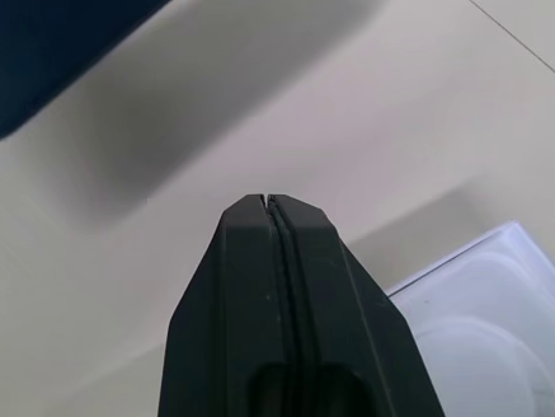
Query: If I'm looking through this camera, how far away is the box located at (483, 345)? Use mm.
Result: About 165 mm
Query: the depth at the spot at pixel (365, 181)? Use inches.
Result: About 7.4 in
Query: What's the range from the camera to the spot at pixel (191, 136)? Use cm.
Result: About 18.1 cm
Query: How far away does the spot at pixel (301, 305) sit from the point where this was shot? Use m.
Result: About 0.067 m
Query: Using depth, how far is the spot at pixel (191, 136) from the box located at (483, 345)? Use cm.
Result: About 11.8 cm
